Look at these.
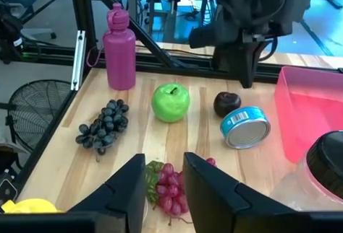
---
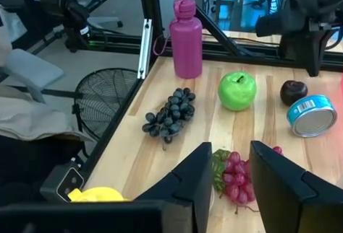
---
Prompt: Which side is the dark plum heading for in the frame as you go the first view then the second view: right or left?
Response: right

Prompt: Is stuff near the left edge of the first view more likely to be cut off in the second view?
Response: no

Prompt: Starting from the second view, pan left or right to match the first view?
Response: right

